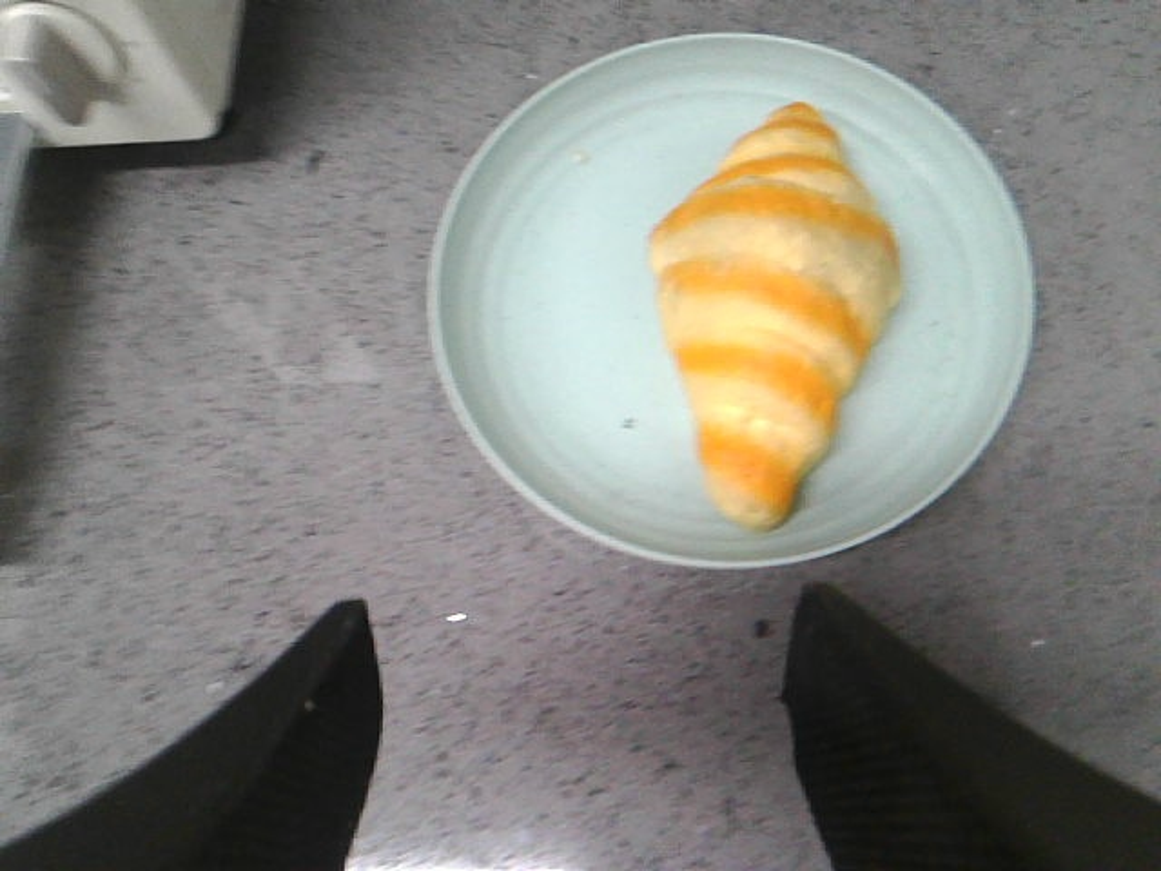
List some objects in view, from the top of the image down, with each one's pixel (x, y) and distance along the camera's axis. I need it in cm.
white appliance with knob: [77, 71]; 28.4 cm
croissant: [779, 276]; 27.7 cm
light green plate: [545, 334]; 32.2 cm

